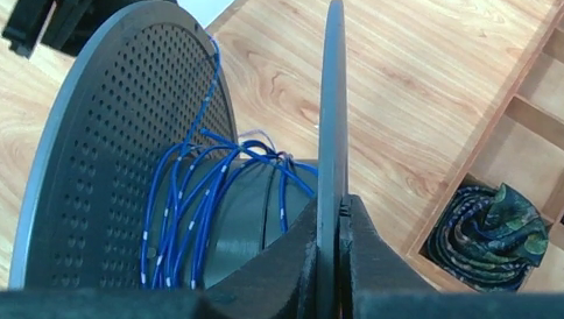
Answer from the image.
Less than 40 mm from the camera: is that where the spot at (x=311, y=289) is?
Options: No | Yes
No
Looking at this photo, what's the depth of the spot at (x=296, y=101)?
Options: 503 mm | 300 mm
503 mm
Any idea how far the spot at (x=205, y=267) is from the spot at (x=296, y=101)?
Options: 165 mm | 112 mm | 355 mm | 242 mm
355 mm
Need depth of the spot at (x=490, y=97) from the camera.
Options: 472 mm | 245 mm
472 mm
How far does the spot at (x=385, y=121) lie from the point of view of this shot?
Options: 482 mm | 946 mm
482 mm
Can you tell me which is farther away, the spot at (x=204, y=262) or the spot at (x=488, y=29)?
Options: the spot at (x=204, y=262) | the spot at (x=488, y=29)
the spot at (x=488, y=29)
